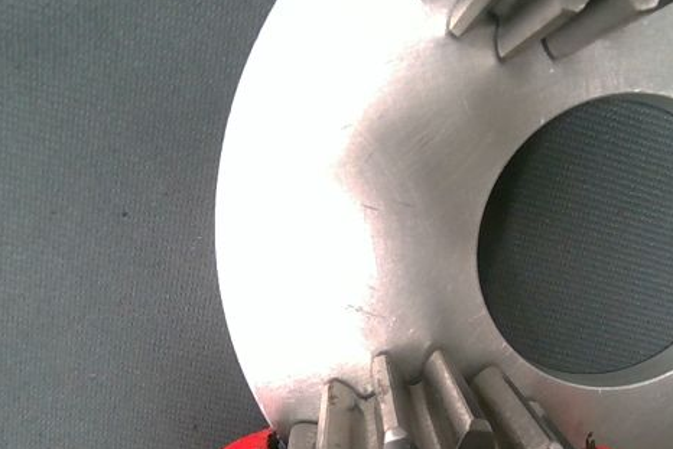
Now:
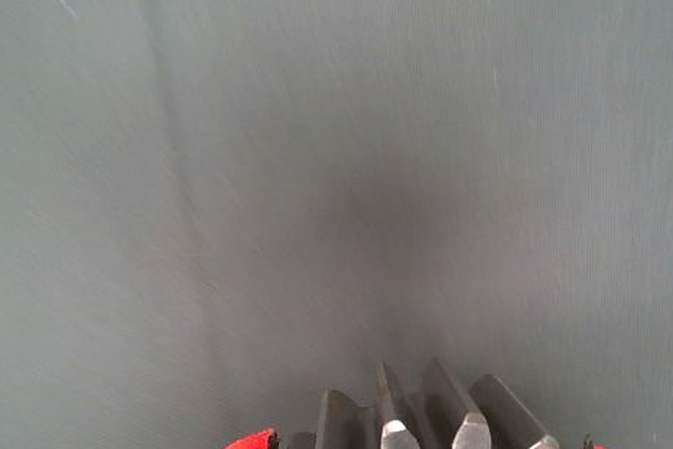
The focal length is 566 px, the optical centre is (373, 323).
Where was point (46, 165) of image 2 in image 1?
out of view
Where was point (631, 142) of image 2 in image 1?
out of view
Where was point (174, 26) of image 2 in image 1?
out of view
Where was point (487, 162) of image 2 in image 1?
out of view
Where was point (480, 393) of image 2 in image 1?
on the gripper
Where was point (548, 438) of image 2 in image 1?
on the gripper
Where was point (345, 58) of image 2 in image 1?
out of view
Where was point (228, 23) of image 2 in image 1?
out of view
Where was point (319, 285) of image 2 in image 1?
out of view
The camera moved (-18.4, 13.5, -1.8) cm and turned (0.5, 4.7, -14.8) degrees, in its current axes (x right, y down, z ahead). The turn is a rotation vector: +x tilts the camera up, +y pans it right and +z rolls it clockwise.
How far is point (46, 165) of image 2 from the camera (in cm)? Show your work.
In image 1: out of view, so can't triangulate
Estimated depth ≈ 13.3 cm
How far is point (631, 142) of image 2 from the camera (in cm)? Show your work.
In image 1: out of view, so can't triangulate
Estimated depth ≈ 14.2 cm
